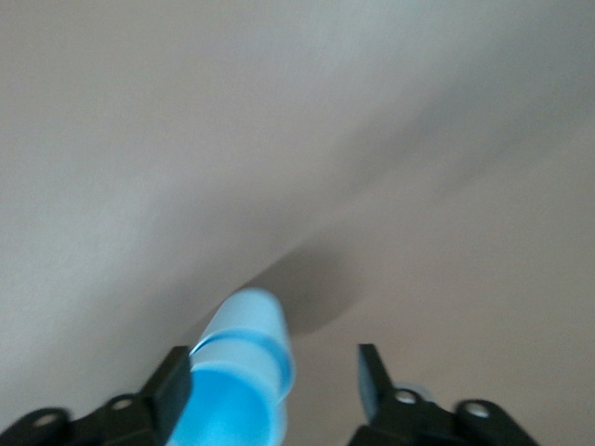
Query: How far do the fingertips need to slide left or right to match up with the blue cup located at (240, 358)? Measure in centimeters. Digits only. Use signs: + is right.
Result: -2.0
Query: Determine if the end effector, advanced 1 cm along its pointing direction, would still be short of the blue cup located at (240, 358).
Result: yes
